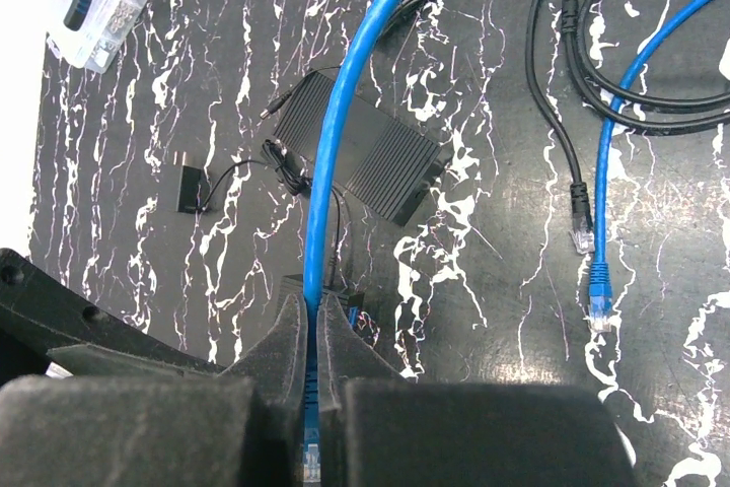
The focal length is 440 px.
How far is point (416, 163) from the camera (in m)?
0.320
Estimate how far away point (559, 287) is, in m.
0.297
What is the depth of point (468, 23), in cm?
33.2
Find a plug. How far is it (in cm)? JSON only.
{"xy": [580, 205], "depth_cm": 28.9}
